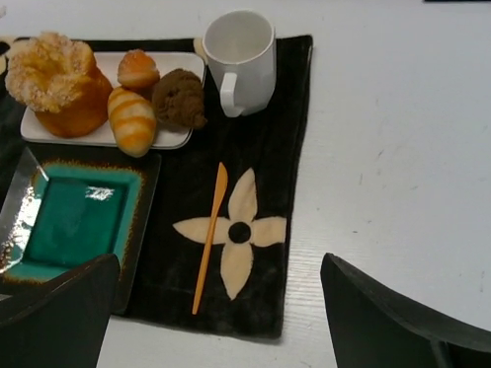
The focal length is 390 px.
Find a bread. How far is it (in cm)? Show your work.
Position in the image: (130, 112)
Edge pixels: (111, 128), (153, 114)
Size in pixels = sqrt((153 - 111)^2 + (128 - 114)^2) = 44 px
True size: about 5.5 cm
Depth = focal length * true size / size in pixels = 390 * 5.5 / 44 = 48.8 cm
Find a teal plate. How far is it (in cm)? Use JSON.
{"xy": [78, 201], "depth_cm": 51.1}
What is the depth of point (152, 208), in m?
0.49
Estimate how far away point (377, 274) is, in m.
0.43
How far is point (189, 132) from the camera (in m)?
0.49
